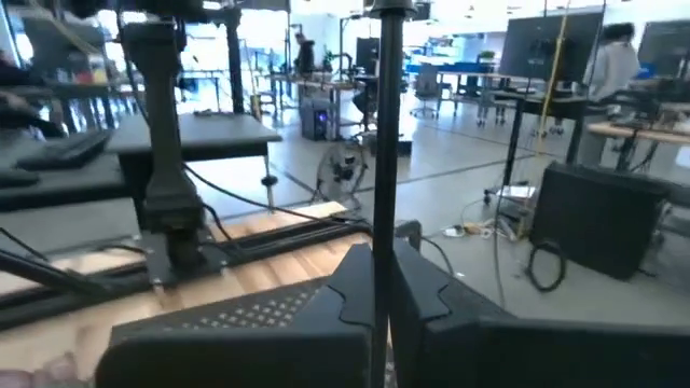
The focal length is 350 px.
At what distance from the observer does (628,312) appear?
178.1 centimetres

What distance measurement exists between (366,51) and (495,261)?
3560 millimetres

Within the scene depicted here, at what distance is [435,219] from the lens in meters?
2.856

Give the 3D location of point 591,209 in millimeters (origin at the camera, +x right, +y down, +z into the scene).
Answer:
(1511, 79, 2097)

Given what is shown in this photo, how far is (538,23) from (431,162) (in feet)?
6.696

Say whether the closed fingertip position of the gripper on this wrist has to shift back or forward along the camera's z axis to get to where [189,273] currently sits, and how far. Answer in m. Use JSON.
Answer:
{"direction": "forward", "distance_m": 0.489}

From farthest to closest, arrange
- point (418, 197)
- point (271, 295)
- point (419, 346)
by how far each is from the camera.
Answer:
point (418, 197)
point (271, 295)
point (419, 346)

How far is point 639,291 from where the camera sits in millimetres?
1927

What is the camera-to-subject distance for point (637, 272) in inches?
82.11

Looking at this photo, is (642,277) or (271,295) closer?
(271,295)

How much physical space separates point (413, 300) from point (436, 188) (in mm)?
3590

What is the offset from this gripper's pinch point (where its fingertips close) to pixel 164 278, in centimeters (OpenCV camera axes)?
(-30.5, 11.7, 46.6)

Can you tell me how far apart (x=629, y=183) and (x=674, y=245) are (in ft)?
2.361

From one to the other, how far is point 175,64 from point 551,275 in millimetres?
2267

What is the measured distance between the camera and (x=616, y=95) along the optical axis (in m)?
2.471

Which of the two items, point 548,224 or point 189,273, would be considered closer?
point 189,273

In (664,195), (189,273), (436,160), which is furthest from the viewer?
(436,160)

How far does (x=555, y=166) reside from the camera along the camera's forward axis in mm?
2302

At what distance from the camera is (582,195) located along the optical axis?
2124 mm

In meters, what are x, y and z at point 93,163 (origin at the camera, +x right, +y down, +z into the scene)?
(-0.736, -0.099, 1.024)

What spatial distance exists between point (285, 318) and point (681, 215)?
2815 millimetres

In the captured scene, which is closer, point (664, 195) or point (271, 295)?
point (271, 295)

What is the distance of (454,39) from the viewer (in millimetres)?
5140

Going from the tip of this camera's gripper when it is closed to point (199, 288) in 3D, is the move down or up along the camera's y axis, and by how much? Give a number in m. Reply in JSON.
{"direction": "down", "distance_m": 0.136}

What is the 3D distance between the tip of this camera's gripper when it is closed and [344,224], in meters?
0.685

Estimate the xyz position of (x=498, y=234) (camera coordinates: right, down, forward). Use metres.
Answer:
(1.168, 0.282, 2.595)

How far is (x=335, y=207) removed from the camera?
0.909m
